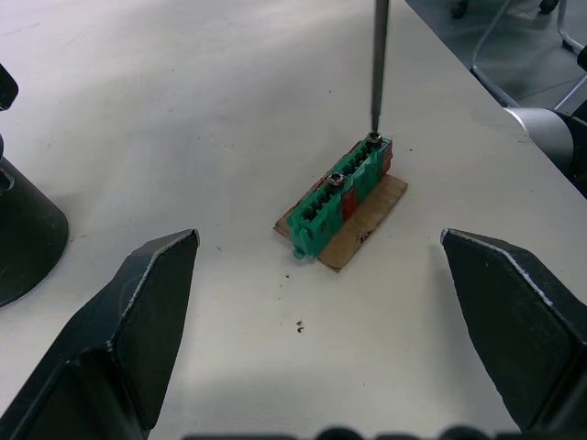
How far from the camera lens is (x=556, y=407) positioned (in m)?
0.061

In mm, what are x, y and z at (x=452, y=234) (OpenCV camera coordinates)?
(43, 4, 96)

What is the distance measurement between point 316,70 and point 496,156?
0.312ft

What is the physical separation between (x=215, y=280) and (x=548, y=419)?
91 millimetres

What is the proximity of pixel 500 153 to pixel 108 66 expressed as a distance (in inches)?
8.53

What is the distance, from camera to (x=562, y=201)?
115 mm

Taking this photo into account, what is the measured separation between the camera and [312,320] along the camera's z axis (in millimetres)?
105

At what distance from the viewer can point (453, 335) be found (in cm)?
9.7

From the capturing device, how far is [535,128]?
25.5cm

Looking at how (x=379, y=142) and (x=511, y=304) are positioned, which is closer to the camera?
(x=511, y=304)

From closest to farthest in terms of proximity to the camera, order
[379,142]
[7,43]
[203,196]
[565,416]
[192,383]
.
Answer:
1. [565,416]
2. [192,383]
3. [379,142]
4. [203,196]
5. [7,43]

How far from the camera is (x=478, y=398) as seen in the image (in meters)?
0.087

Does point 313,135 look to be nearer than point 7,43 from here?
Yes

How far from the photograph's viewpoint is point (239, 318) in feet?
0.356

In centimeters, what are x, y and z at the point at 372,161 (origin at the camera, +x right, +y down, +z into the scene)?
(2.6, -1.8, 11.7)

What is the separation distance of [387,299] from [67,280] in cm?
11.0

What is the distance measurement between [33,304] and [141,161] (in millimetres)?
69

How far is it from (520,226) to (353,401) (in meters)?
0.075

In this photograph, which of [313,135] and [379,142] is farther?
[313,135]

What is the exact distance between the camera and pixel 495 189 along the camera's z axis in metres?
0.122

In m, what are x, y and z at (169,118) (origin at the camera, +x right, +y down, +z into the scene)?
(-0.060, -0.048, 0.174)

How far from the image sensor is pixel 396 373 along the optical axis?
0.306ft

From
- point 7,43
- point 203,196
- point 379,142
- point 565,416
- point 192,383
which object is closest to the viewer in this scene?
point 565,416
